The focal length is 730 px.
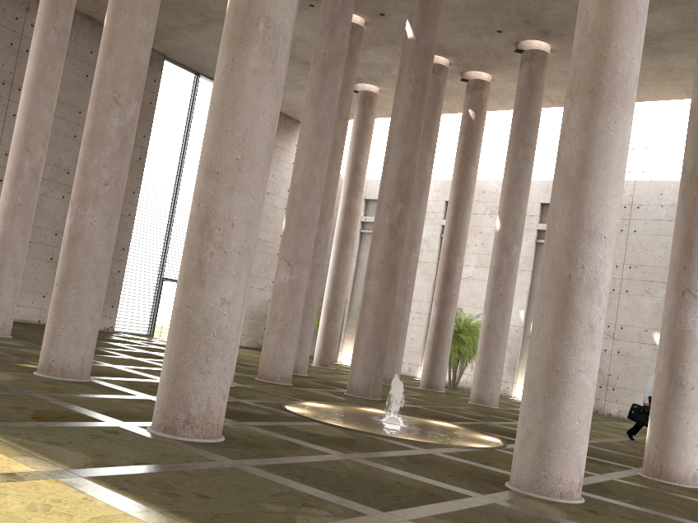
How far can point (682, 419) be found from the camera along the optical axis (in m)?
10.8

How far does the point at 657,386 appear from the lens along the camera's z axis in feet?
36.7

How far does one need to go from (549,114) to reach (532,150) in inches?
318

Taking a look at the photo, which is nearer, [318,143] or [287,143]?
[318,143]

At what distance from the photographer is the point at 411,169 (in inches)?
674

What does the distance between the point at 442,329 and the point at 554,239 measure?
1514 centimetres

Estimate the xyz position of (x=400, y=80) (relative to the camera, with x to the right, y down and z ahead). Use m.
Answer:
(1.22, -4.27, 17.38)

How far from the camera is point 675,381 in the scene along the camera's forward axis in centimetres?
1094

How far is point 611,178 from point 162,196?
22331 mm

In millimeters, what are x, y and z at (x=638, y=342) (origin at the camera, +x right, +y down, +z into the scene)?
(9738, 2731, 24528)

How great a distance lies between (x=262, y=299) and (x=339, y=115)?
13173 mm

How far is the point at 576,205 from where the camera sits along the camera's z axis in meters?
8.28

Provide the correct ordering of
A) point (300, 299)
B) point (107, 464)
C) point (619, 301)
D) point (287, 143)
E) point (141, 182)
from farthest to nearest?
point (287, 143) → point (141, 182) → point (619, 301) → point (300, 299) → point (107, 464)

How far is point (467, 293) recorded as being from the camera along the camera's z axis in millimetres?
28740

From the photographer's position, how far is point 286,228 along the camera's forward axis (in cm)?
1706

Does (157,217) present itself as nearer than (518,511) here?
No

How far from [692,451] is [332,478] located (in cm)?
640

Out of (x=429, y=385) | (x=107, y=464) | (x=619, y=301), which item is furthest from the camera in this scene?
(x=619, y=301)

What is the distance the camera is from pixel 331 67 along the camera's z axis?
56.9ft

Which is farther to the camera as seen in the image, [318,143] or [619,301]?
[619,301]

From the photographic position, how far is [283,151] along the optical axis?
107 feet

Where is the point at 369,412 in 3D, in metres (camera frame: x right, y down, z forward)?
(0.38, 2.87, 13.79)

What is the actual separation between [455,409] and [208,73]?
17.6 metres
